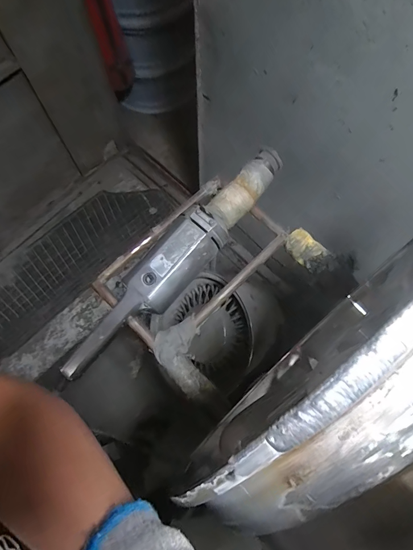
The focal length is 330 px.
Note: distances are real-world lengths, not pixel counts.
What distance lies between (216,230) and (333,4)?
1.204ft

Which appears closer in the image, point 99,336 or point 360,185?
point 99,336

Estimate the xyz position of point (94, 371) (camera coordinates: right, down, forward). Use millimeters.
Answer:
(-405, 349, 1175)

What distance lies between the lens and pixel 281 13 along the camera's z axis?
548mm

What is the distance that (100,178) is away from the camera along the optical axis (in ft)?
4.73

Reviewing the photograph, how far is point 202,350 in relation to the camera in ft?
3.06

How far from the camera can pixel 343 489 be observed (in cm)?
16.6

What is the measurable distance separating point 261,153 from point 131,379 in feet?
2.94

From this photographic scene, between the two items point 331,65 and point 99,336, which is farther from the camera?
point 331,65

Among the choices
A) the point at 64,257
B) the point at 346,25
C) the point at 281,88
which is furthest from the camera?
the point at 64,257

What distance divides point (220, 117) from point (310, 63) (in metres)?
0.31

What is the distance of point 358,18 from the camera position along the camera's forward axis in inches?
18.95

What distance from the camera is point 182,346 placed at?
529 millimetres

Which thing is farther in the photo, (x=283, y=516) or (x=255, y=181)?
(x=255, y=181)

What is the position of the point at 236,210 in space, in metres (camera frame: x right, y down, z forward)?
(0.053, -0.114, 0.583)

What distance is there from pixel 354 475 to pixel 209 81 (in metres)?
0.83

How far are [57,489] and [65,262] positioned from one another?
4.151 feet

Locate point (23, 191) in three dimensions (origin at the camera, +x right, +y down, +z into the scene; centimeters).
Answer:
(-70.1, -31.9, 125.7)

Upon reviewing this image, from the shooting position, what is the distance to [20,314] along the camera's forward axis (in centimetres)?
126.4

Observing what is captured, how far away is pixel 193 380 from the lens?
0.52 m

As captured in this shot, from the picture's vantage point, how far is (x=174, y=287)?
53.9 centimetres

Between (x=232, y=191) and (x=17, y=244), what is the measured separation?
3.629 ft

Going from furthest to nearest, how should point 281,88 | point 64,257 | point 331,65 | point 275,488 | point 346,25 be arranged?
point 64,257, point 281,88, point 331,65, point 346,25, point 275,488
